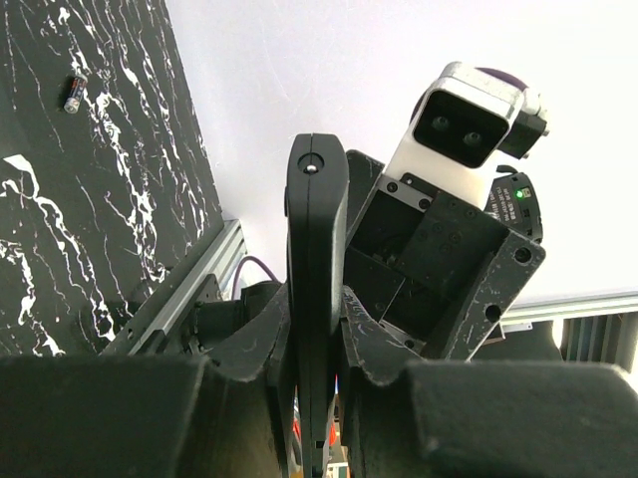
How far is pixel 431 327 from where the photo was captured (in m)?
0.23

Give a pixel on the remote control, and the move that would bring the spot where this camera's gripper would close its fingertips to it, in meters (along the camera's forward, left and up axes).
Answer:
(317, 219), offset (-0.071, -0.001, 0.024)

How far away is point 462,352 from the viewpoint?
0.18 metres

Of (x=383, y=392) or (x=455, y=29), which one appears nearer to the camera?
(x=383, y=392)

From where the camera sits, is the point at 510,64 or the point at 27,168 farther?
the point at 510,64

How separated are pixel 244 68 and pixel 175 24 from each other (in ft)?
0.41

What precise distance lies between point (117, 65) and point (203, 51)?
0.855ft

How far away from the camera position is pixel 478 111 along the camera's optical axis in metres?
0.18

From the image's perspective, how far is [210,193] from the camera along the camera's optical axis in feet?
2.19

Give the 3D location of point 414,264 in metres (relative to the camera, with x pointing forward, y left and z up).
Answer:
(0.216, -0.052, -0.012)

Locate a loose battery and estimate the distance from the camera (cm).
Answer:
(73, 95), 34.4 cm

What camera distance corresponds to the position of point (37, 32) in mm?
320

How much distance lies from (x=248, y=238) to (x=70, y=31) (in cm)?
50.2

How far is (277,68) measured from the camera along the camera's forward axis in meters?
0.67

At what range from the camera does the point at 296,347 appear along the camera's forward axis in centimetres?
9.8

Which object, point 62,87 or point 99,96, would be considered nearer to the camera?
point 62,87

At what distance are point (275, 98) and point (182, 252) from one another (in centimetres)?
33.4

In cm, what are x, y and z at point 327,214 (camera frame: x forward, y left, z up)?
(7.8, -0.1, 0.6)

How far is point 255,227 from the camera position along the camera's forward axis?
0.81 m
